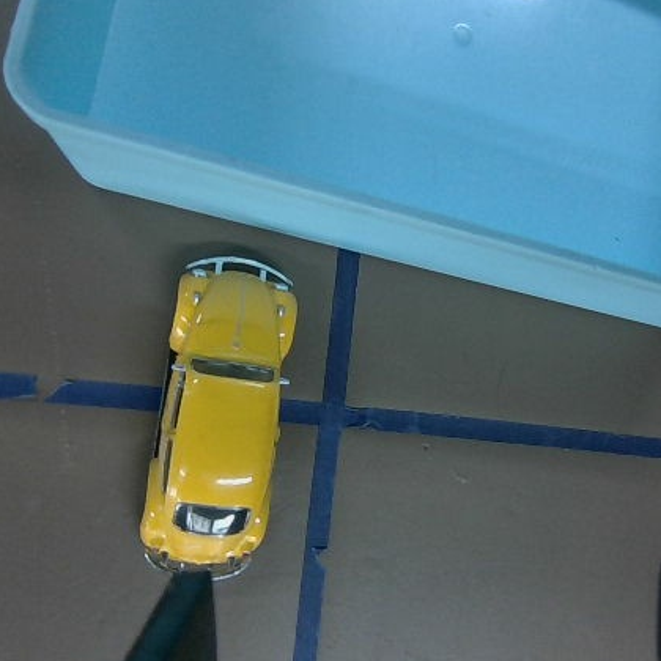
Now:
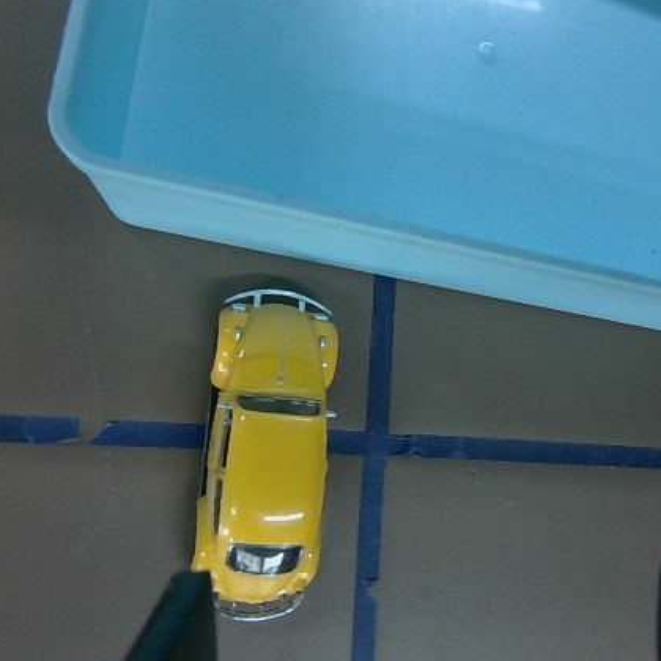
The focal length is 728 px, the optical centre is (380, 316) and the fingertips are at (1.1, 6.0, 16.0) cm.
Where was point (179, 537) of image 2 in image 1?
[130, 497]
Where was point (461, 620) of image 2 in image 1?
[408, 592]
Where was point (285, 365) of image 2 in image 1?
[242, 332]
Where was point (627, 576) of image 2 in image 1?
[575, 556]
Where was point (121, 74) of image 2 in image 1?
[92, 35]
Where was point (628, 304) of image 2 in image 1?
[591, 289]
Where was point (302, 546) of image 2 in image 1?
[249, 509]
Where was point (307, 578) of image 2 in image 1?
[255, 542]
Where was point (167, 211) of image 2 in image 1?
[132, 173]
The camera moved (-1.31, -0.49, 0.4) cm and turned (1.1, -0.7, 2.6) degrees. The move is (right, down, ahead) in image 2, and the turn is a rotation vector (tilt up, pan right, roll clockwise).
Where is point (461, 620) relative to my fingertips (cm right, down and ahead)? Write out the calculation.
In image 1: (408, 592)
Lens distortion: small
With the camera's turn undone = (408, 592) rotated by (-1.1, 0.7, -2.6) degrees = (430, 607)
Parallax in x = 430 - 461 = -31 px
Pixels from centre = 430 - 380 = 50 px
Depth = (focal length × move right - pixels from centre × move ahead) / parallax = (728 × (-1.31) - 50 × 0.4) / (-31) = (-953.68 - 20) / (-31) = -973.68 / (-31) = 31.4 cm
Right of the camera = (x - centre x) × depth / focal length = (461 - 380) × 31.4 / 728 = 3.5 cm
Down from the camera = (y - centre y) × depth / focal length = (620 - 316) × 31.4 / 728 = 13.1 cm
Offset = (right, down, depth) - fingertips = (3.5, 13.1, 31.4) - (1.1, 6.0, 16.0) = (2.4, 7.1, 15.4) cm
Is that point where the fingertips would close? no
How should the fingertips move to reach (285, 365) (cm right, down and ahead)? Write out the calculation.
In image 1: (242, 332)
Lens distortion: small
With the camera's turn undone = (242, 332) rotated by (-1.1, 0.7, -2.6) degrees = (252, 352)
Parallax in x = 252 - 285 = -33 px
Pixels from centre = 252 - 380 = -128 px
Depth = (focal length × move right - pixels from centre × move ahead) / parallax = (728 × (-1.31) - (-128) × 0.4) / (-33) = (-953.68 - (-51.2)) / (-33) = -902.48 / (-33) = 27.3 cm
Right of the camera = (x - centre x) × depth / focal length = (285 - 380) × 27.3 / 728 = -3.6 cm
Down from the camera = (y - centre y) × depth / focal length = (365 - 316) × 27.3 / 728 = 1.8 cm
Offset = (right, down, depth) - fingertips = (-3.6, 1.8, 27.3) - (1.1, 6.0, 16.0) = (-4.7, -4.2, 11.3) cm
Is that point where the fingertips would close? no
